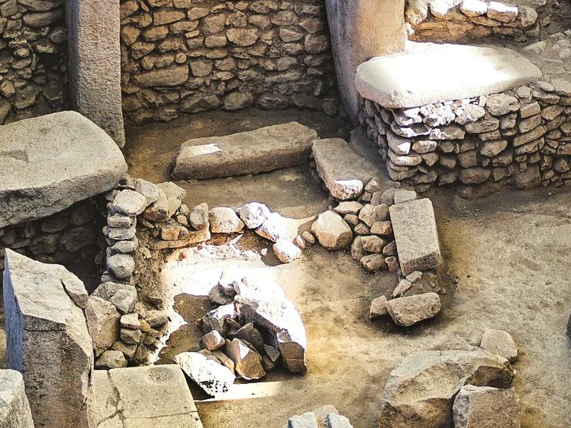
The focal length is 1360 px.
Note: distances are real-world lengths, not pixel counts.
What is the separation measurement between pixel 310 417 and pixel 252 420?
5.93 ft

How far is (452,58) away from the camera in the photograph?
9.42 m

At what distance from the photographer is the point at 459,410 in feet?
24.0

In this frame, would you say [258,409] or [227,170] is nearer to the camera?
[258,409]

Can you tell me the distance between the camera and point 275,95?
410 inches

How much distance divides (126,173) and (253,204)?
0.91 m

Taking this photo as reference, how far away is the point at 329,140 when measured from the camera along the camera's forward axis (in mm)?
9817

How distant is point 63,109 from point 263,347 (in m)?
2.65

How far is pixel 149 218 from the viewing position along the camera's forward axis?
8926 mm

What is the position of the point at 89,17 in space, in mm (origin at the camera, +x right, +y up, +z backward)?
(-1319, 1330, -9154)

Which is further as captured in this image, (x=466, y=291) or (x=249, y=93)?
(x=249, y=93)

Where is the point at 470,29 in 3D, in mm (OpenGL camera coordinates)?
(1331, 1326, -9745)

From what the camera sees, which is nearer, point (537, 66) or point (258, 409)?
point (258, 409)

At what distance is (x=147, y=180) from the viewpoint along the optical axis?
31.3 ft

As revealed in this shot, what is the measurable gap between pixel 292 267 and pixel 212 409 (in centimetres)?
156

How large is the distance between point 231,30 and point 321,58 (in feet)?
2.40

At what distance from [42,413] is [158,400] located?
178cm

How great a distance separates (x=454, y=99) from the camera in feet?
29.7

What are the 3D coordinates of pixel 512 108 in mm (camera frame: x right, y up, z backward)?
(1520, 705, -9083)

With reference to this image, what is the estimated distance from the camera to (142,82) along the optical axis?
1015 centimetres

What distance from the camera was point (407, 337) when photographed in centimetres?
832
